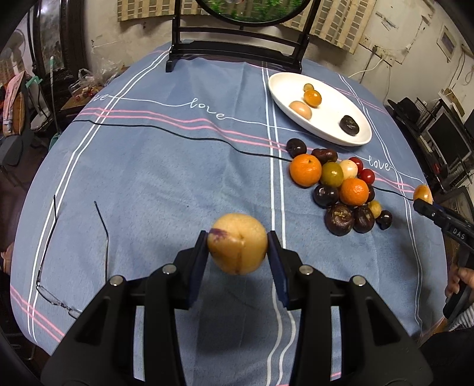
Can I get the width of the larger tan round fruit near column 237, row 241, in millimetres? The larger tan round fruit near column 237, row 241: about 37 millimetres.
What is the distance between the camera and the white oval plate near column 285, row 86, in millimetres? Approximately 363 millimetres.
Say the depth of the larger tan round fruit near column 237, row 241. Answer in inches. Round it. The depth is 4 inches.
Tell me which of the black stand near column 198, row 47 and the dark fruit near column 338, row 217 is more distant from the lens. Farther: the black stand
